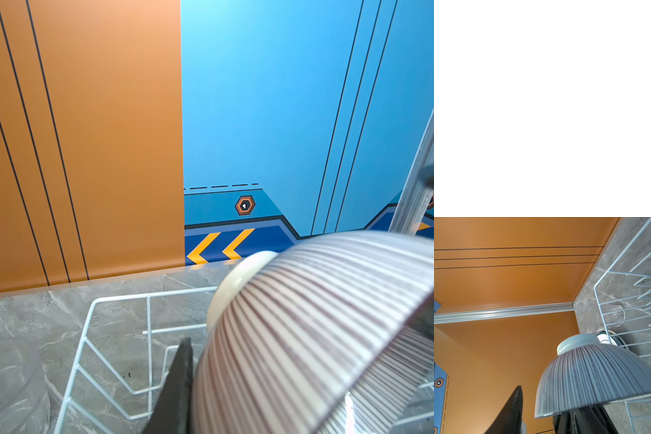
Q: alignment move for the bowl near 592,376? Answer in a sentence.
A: The lateral and vertical move bringing the gripper in line with the bowl near 592,376 is 3.1 cm to the right and 2.4 cm up.
